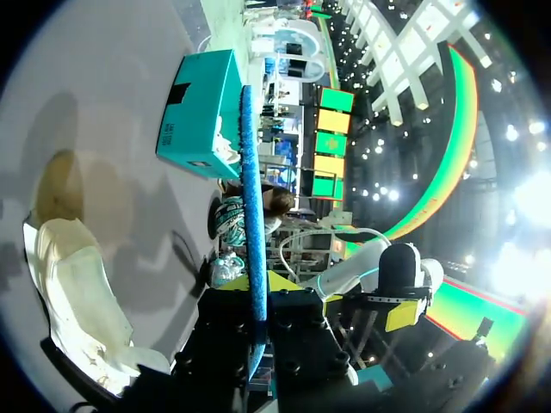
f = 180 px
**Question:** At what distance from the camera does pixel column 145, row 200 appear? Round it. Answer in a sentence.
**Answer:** Pixel column 145, row 200 has a depth from the camera of 0.3 m.

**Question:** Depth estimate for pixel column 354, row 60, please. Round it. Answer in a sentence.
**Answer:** The camera is separated from pixel column 354, row 60 by 5.3 m.

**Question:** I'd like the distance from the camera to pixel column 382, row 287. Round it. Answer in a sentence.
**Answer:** The distance from the camera to pixel column 382, row 287 is 0.2 m.

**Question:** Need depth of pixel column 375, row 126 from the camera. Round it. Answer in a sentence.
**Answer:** From the viewpoint of this photo, pixel column 375, row 126 is 5.3 m away.

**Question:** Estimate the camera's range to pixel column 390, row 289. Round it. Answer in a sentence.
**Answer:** The picture puts pixel column 390, row 289 at a depth of 0.2 m.

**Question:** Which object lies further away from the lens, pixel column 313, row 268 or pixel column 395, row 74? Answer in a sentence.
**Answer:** Checking pixel column 313, row 268 against pixel column 395, row 74, the farther from the camera turns out to be pixel column 395, row 74.

